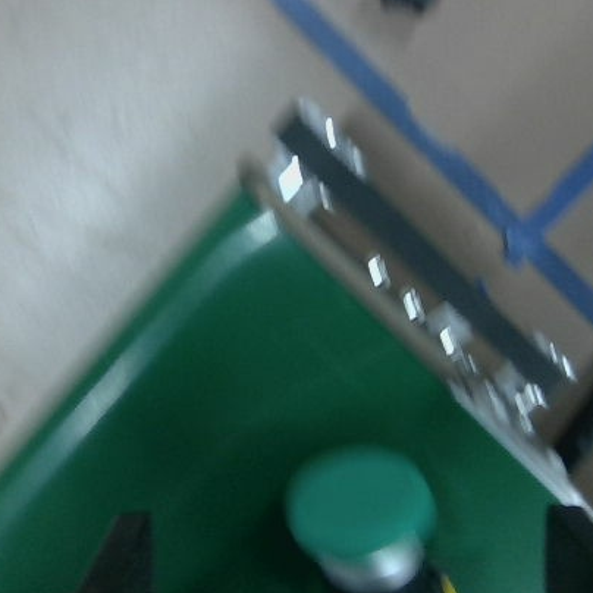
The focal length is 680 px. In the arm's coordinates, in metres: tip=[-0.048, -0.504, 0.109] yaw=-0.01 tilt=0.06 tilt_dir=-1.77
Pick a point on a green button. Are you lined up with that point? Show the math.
Green button: pixel (360, 499)
Going straight down, the gripper lands at: (333, 439)
Error right in the image: about 0.007 m
Error up in the image: about -0.017 m
Image right, in the arm's axes = (cos(yaw), sin(yaw)) = (cos(-0.01), sin(-0.01)) = (1.000, -0.010)
Image up, in the arm's axes = (-sin(yaw), cos(yaw)) = (0.010, 1.000)
Move = error right * image right + error up * image up = 0.007 * (1.000, -0.010) + (-0.017) * (0.010, 1.000) = (0.007, -0.017) m
Target = tip + move = (-0.048, -0.504) + (0.007, -0.017) = (-0.041, -0.521) m
Distance to move = sqrt(0.007^2 + (-0.017)^2) = 0.018 m
Lined up (within 0.02 m)? 0.018 < 0.02, so yes
